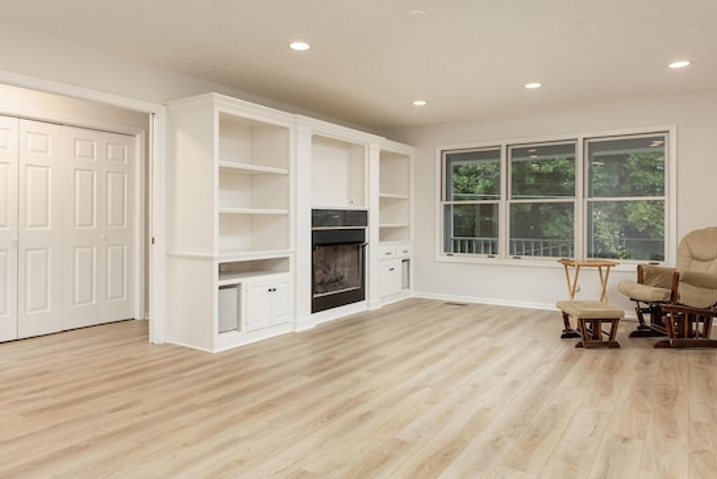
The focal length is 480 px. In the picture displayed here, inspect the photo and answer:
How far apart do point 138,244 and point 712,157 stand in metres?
6.33

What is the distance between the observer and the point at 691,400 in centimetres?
295

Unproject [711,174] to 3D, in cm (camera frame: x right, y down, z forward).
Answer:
(373, -69, 499)

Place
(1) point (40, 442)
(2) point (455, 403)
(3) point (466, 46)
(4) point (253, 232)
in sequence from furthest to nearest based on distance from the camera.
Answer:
(4) point (253, 232)
(3) point (466, 46)
(2) point (455, 403)
(1) point (40, 442)

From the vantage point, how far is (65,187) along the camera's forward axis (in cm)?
495

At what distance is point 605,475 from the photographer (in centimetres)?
209

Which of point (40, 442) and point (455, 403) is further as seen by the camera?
point (455, 403)

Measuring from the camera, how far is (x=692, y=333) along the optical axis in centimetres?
439

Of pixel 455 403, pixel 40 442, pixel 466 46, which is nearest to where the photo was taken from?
pixel 40 442

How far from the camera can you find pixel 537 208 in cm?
608

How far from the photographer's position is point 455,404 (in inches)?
115

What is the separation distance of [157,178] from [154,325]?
4.34ft

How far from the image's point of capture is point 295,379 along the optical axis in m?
3.41

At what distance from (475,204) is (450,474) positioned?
4.82m

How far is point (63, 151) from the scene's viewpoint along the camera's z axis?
4922mm

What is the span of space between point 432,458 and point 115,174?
4.65 meters

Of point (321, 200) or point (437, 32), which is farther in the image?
point (321, 200)

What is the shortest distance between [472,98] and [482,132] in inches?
43.7

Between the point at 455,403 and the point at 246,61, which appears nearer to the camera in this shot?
the point at 455,403

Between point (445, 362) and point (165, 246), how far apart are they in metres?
2.67

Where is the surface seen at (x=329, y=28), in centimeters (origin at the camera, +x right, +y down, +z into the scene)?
(-21, -151, 343)

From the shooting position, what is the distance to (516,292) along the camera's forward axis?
20.3ft

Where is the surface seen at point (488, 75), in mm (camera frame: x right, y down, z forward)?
(1233, -1549, 4501)
